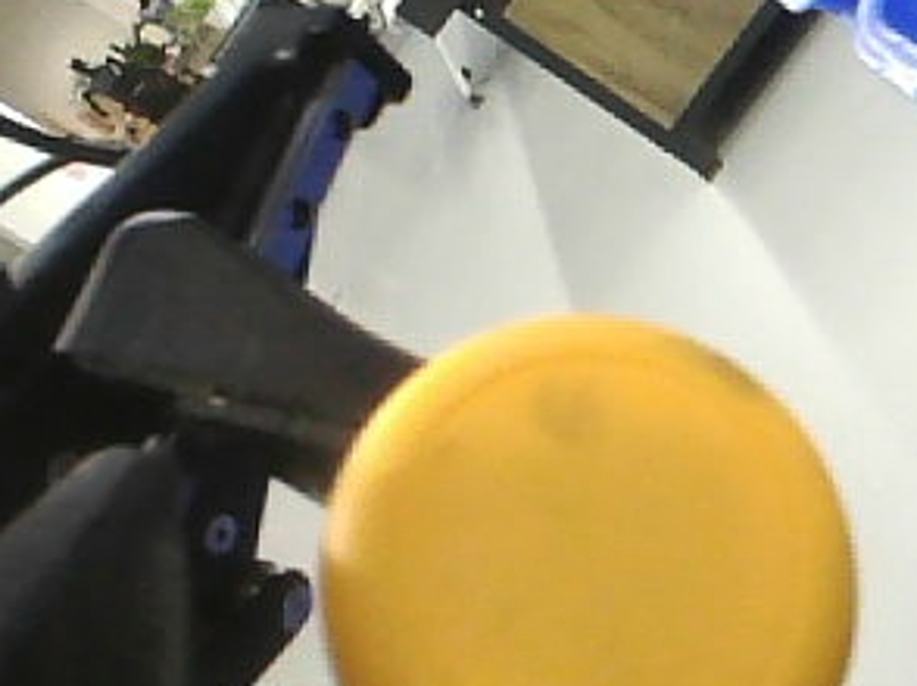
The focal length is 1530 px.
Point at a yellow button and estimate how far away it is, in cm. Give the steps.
Location: (587, 572)
Endpoints: (322, 594), (853, 594)
Apparent size = 853 - 322 = 531 px
Physical size ≈ 3.7 cm
Depth = focal length · physical size / apparent size = 1530 · 3.7 / 531 = 10.7 cm
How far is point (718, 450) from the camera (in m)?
0.110
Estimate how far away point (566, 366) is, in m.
0.113
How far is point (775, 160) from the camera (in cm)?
294.2
